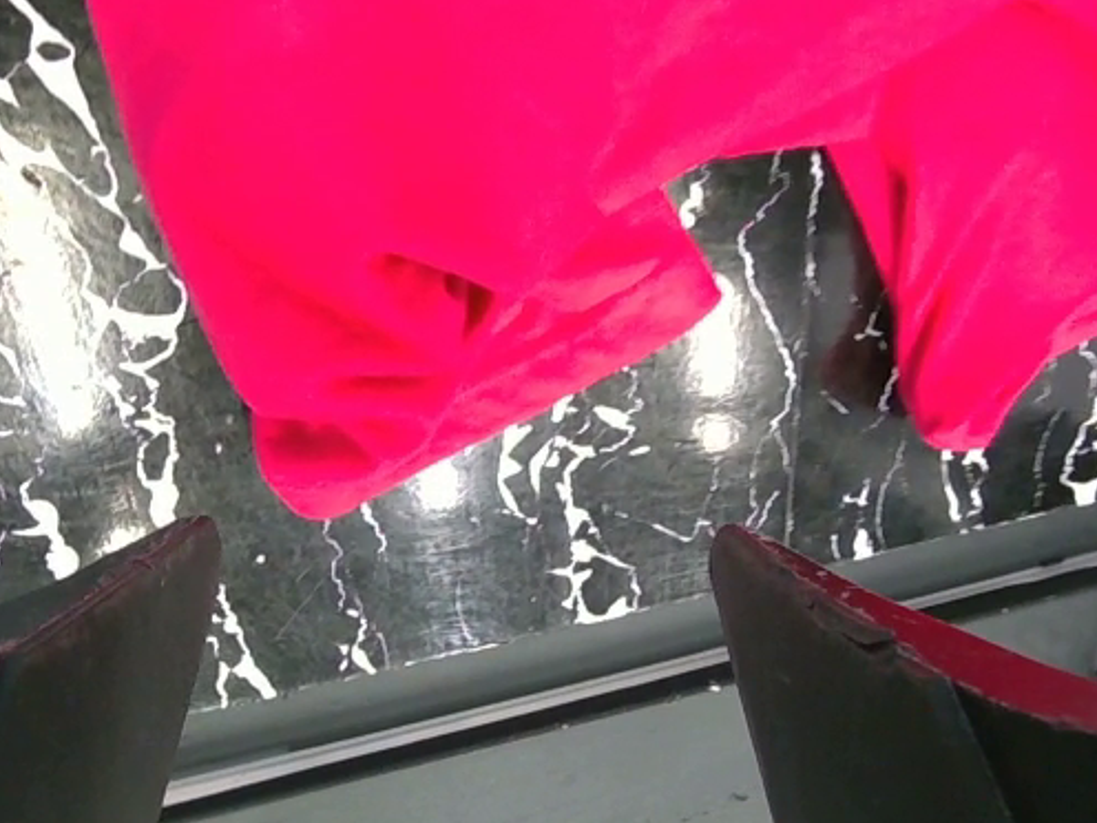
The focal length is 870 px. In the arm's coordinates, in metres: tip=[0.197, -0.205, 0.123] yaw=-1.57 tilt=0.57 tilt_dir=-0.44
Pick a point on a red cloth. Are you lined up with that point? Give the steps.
Red cloth: pixel (412, 118)
Going straight down, the gripper lands at: (390, 413)
Offset right in the image ≈ 0.004 m
Offset up in the image ≈ 0.069 m
Image right, in the arm's axes = (cos(yaw), sin(yaw)) = (cos(-1.57), sin(-1.57)) = (0.001, -1.000)
Image up, in the arm's axes = (-sin(yaw), cos(yaw)) = (1.000, 0.001)
Move = offset right × image right + offset up × image up = 0.004 × (0.001, -1.000) + 0.069 × (1.000, 0.001) = (0.069, -0.004) m
Goal = tip + move = (0.197, -0.205) + (0.069, -0.004) = (0.266, -0.209) m
Distance to move = √(0.069² + (-0.004)²) = 0.069 m
Lined up (within 0.02 m)? 0.069 ≥ 0.02, so no
